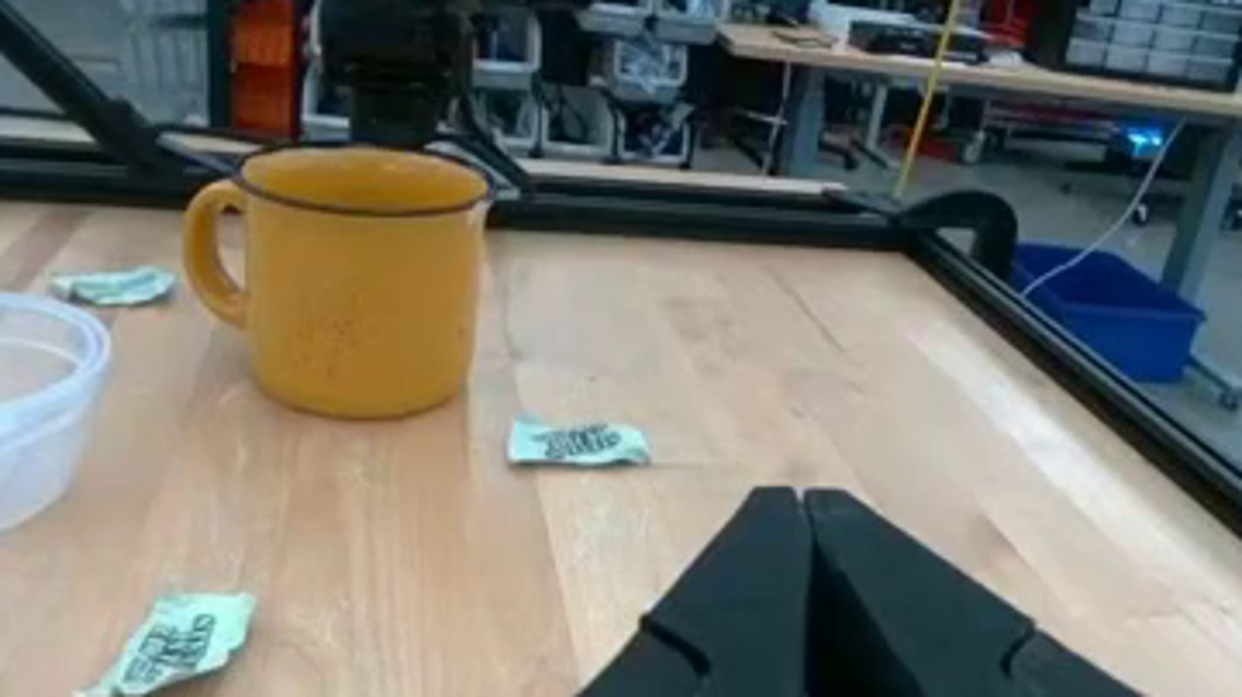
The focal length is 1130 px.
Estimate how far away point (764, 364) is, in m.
0.588
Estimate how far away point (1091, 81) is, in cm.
256.7
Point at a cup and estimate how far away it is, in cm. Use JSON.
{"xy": [353, 305], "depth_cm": 46.0}
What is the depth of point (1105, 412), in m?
0.580
